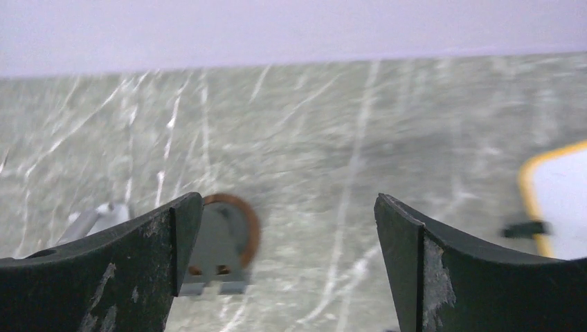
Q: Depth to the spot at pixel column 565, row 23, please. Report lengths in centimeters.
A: 36.0
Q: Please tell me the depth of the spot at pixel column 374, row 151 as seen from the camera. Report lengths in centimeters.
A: 35.8
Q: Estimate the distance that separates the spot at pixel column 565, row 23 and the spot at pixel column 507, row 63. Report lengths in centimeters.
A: 6.9
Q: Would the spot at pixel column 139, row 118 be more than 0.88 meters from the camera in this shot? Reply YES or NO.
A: NO
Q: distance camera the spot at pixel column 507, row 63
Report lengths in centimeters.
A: 39.4
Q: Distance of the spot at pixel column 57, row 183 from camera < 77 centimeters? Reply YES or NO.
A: YES
